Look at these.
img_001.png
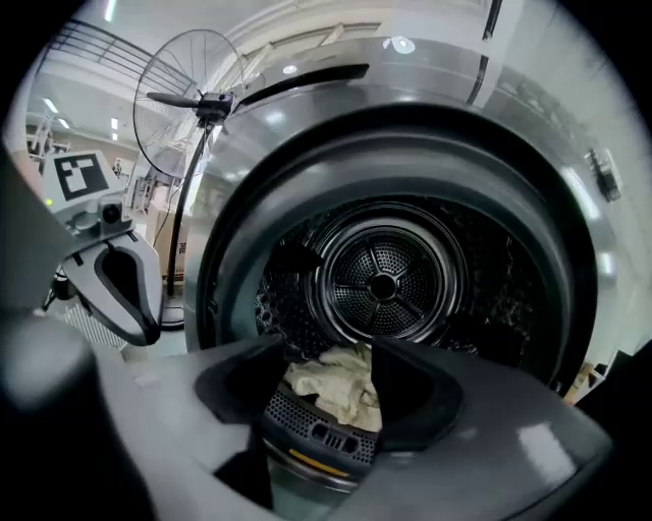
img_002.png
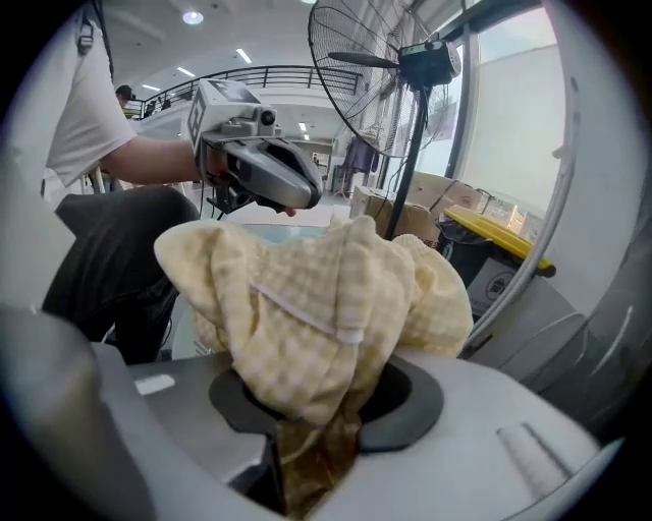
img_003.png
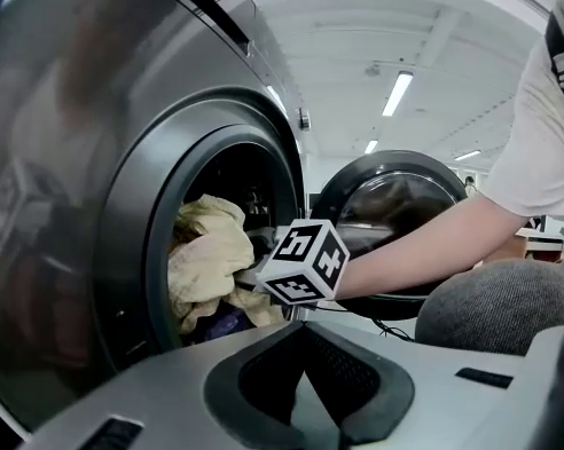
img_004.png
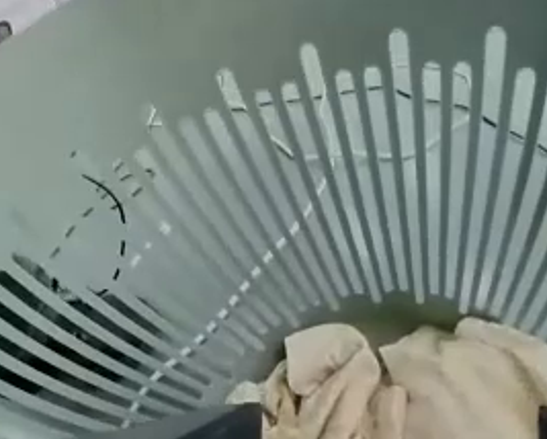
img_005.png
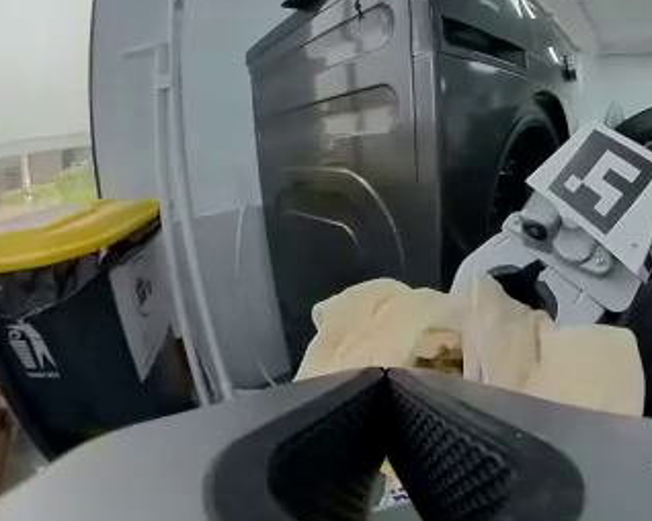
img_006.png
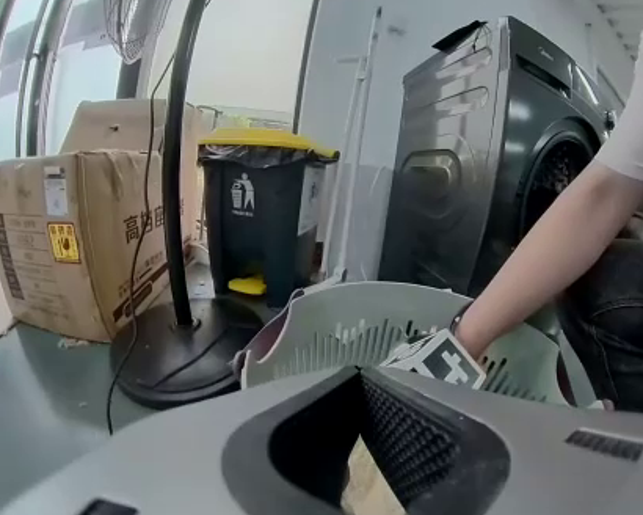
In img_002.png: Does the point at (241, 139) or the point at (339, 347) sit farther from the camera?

Looks like the point at (241, 139).

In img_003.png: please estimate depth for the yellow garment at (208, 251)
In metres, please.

It's about 0.219 m away.

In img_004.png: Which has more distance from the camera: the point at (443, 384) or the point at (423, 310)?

It would be the point at (423, 310).

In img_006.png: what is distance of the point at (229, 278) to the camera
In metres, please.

It's roughly 0.827 m from the lens.

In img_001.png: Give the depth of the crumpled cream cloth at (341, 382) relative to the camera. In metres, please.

Its depth is about 0.212 m.

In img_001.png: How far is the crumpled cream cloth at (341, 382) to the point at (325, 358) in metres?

They're about 0.099 m apart.

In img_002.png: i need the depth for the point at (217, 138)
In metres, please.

Depth: 0.118 m.

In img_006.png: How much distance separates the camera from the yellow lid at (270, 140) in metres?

Roughly 0.585 m from the viewpoint.

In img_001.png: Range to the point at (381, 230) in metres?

0.528 m or so.

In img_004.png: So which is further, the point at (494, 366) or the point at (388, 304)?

The point at (388, 304) is farther.

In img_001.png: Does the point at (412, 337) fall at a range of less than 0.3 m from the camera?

no

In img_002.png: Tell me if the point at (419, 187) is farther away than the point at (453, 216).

yes

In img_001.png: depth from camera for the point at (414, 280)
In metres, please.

About 0.499 m.

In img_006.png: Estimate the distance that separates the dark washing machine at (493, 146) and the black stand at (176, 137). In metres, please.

Best guess: 0.615 m.

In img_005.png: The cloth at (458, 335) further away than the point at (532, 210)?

no

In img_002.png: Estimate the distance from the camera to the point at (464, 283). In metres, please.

Around 0.393 m.

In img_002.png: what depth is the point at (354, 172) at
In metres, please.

Approximately 2.780 m.

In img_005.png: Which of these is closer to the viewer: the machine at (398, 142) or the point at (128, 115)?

The machine at (398, 142) is the nearer one.

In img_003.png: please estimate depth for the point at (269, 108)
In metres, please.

Maybe 0.222 m.

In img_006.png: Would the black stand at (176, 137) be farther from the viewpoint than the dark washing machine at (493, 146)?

yes

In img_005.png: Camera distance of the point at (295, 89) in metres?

Maybe 0.448 m.

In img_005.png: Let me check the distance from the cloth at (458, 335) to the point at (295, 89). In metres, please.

0.446 m

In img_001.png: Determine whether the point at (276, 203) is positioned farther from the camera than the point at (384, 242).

no

